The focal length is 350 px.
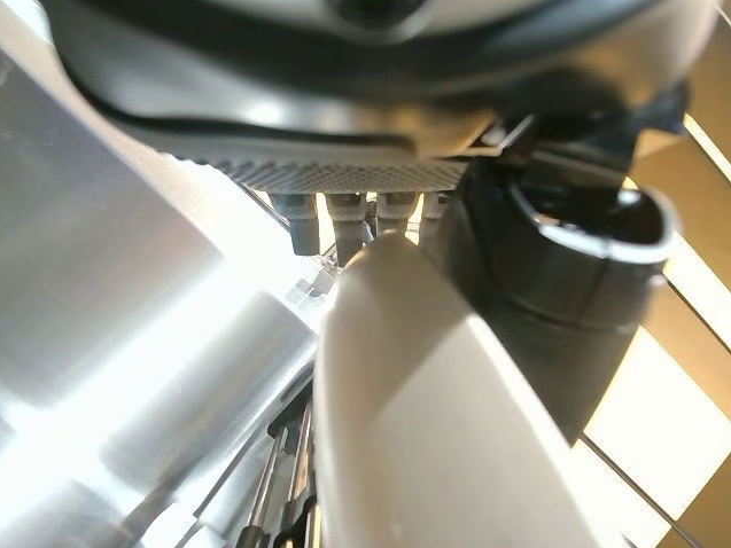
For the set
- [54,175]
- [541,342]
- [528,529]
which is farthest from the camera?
[54,175]

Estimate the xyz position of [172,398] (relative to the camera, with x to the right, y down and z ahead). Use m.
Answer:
(-0.146, 0.095, 0.266)

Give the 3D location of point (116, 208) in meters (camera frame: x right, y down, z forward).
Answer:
(-0.178, -0.046, 0.259)

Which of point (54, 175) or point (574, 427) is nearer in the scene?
point (574, 427)

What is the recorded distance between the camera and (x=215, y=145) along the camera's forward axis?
6.4 cm

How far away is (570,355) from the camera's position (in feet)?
0.198

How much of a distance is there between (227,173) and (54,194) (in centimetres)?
26.6

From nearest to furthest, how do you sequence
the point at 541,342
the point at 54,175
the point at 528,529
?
1. the point at 528,529
2. the point at 541,342
3. the point at 54,175

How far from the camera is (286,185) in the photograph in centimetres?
8.2

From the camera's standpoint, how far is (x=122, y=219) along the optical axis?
25.9cm

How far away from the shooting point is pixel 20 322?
26.0cm

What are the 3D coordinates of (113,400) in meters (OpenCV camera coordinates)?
(-0.189, 0.096, 0.265)

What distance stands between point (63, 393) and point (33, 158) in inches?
6.72

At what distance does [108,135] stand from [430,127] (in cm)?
29.4

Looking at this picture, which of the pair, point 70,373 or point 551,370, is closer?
point 551,370

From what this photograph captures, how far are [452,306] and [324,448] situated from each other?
0.104 feet

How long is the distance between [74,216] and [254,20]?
0.289 m

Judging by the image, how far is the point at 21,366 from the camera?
10.32 inches

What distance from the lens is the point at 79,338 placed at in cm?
26.2

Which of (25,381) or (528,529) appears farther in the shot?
(25,381)

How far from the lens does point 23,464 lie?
259mm

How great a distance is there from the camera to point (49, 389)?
0.264 metres

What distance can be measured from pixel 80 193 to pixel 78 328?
0.320ft
